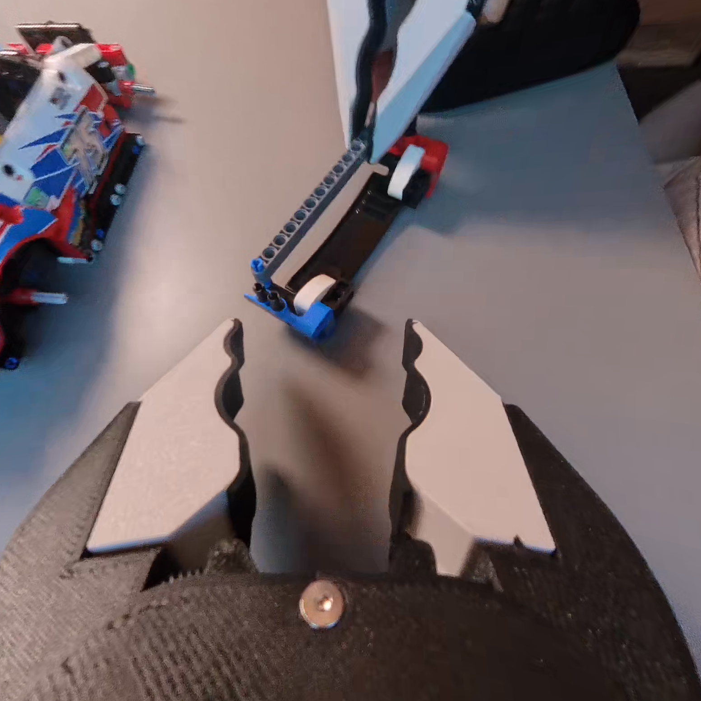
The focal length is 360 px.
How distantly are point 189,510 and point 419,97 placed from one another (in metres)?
0.182

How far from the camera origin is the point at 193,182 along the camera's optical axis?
0.210 m

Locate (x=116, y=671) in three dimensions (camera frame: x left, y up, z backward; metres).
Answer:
(0.029, -0.039, -0.041)

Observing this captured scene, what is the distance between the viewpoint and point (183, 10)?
0.278m

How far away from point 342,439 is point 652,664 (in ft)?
0.370

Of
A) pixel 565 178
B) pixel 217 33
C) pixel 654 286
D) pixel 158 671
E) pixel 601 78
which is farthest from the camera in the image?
pixel 217 33

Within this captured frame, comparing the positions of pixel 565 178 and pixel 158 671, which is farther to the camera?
pixel 565 178

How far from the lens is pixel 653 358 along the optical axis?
0.170 meters

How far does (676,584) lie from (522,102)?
0.255 meters

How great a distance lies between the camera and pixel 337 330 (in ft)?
0.571

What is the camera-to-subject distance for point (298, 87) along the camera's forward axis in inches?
9.51

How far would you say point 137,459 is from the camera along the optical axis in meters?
0.072

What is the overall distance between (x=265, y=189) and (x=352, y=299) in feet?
0.294

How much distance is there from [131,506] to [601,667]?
0.247ft

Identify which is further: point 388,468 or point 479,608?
point 388,468

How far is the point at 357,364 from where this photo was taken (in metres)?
0.168

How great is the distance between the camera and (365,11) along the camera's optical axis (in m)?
0.152

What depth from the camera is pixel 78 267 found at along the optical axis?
0.186 metres

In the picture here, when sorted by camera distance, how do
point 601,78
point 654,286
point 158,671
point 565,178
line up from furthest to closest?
point 601,78, point 565,178, point 654,286, point 158,671

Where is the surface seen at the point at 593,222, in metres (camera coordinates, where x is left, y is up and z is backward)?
(-0.124, 0.066, -0.199)

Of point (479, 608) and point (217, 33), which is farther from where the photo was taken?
point (217, 33)

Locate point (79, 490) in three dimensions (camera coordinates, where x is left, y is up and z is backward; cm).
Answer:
(5.2, -2.7, -6.5)

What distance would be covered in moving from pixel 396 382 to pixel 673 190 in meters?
0.192
